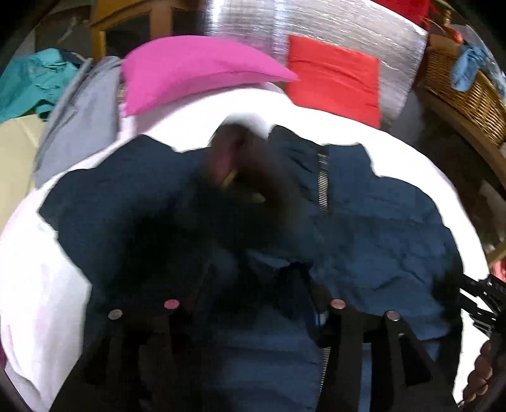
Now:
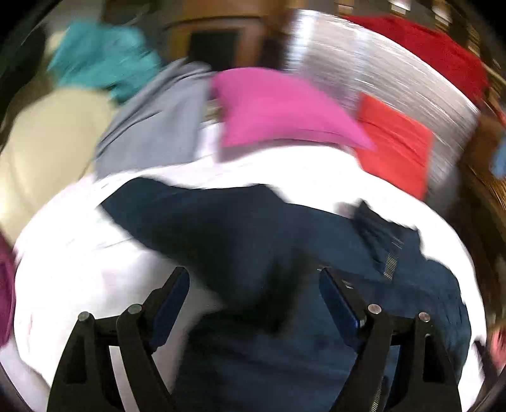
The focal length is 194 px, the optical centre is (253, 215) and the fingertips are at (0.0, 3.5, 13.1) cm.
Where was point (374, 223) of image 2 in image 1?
[287, 143]
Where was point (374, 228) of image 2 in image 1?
[288, 149]
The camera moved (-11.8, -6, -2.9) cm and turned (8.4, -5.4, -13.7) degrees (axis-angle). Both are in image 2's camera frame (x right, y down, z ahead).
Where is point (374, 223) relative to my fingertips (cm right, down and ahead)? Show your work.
Same point in image 1: (287, 143)
Lens distortion: too large to triangulate
Depth by eye: about 29.2 cm
Right of the camera: about 21.3 cm
Down from the camera: about 1.3 cm
Offset = (right, down, depth) - fingertips = (21.3, 1.3, 29.2) - (0.0, 3.5, 13.1) = (21.3, -2.2, 16.1) cm
Is that point where the fingertips would close? no
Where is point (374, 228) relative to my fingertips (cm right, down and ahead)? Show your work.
Same point in image 1: (288, 149)
Lens distortion: too large to triangulate
Depth by eye: about 29.0 cm
Right of the camera: about 21.2 cm
Down from the camera: about 2.2 cm
Offset = (right, down, depth) - fingertips = (21.2, 2.2, 29.0) - (0.0, 3.5, 13.1) = (21.2, -1.3, 15.9) cm
Is that point where the fingertips would close? no
